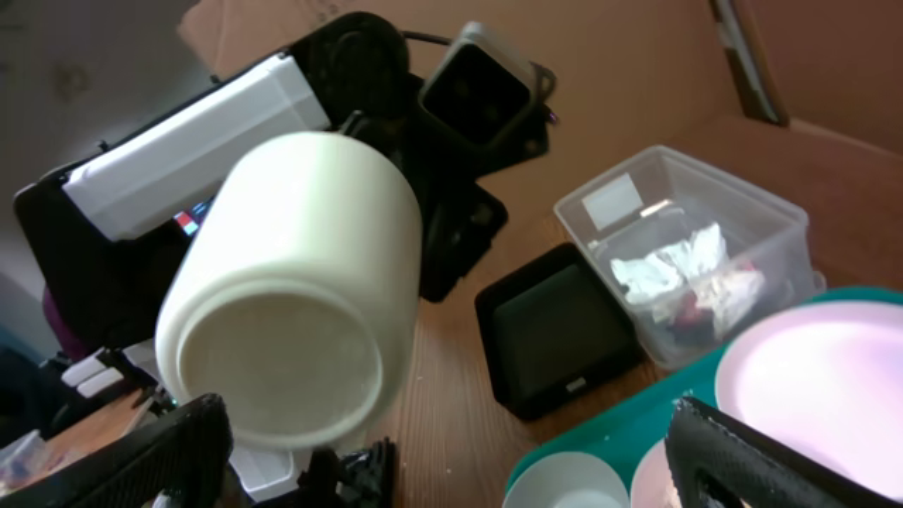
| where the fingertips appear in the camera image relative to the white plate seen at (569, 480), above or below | above |
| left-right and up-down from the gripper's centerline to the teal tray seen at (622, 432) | 17.7 centimetres right; 29.0 centimetres down |
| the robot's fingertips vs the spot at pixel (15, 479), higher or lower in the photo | higher |
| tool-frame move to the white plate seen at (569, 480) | 11.4 centimetres right; 30.6 centimetres down; 23.3 centimetres forward |
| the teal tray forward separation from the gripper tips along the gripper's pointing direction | 27.7 centimetres |
